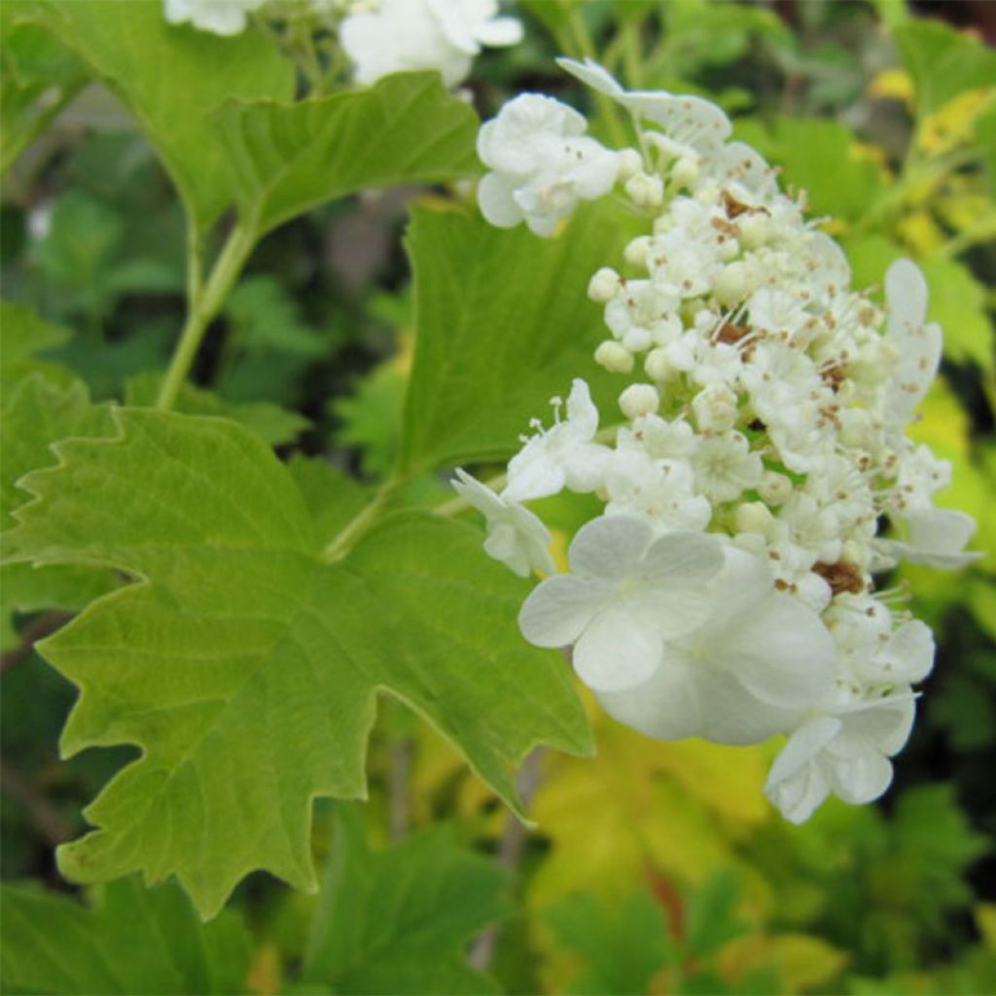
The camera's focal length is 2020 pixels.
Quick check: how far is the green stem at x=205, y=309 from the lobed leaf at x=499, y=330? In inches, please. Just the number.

1.5

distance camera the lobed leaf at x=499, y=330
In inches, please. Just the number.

9.2

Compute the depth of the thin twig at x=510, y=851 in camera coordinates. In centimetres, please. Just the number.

31.8

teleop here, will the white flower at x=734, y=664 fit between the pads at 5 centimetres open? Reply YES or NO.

YES.

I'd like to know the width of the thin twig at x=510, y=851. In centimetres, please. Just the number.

0.4

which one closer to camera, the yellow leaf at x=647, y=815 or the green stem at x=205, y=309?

green stem

